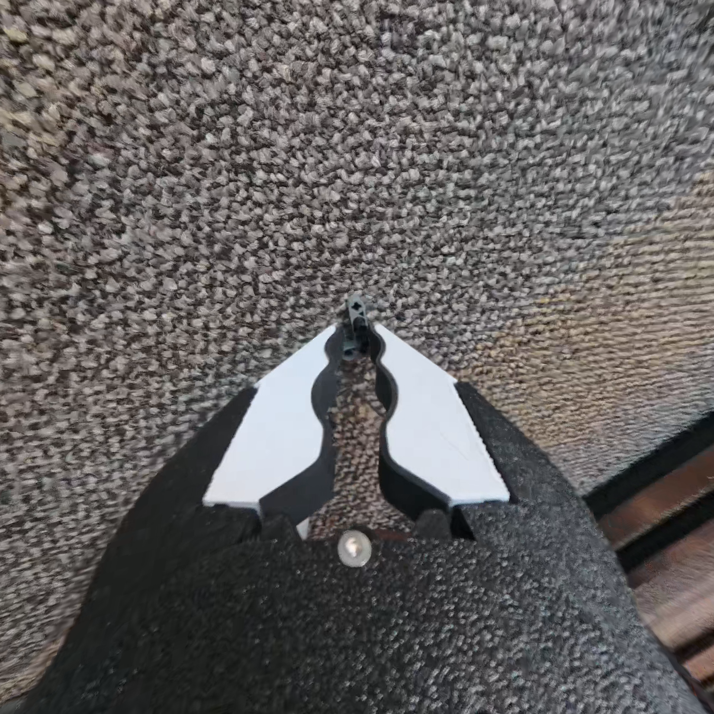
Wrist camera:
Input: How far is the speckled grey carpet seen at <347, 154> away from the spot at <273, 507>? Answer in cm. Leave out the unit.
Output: 11.7
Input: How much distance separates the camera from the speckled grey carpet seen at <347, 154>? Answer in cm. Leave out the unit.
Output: 11.0
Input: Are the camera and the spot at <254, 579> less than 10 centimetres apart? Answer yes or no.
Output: Yes.
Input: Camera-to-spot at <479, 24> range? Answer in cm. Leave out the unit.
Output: 10.1
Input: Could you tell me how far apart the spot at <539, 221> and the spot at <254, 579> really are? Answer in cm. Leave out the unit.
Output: 17.1
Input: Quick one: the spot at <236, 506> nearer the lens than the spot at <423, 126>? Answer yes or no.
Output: Yes.
